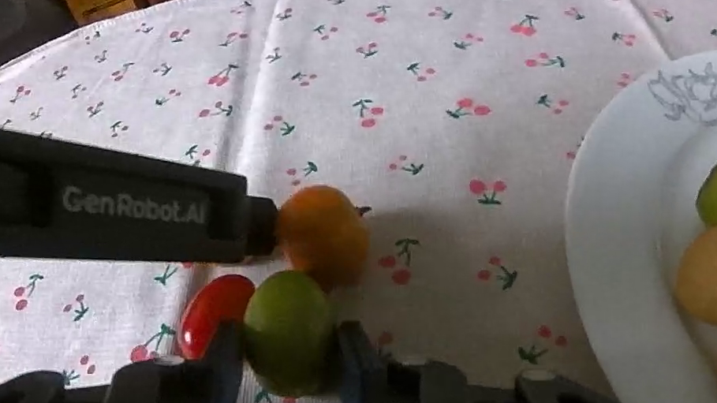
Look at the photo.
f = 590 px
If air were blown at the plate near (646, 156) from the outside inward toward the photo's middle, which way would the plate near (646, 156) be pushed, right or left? left
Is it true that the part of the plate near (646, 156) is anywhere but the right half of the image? no
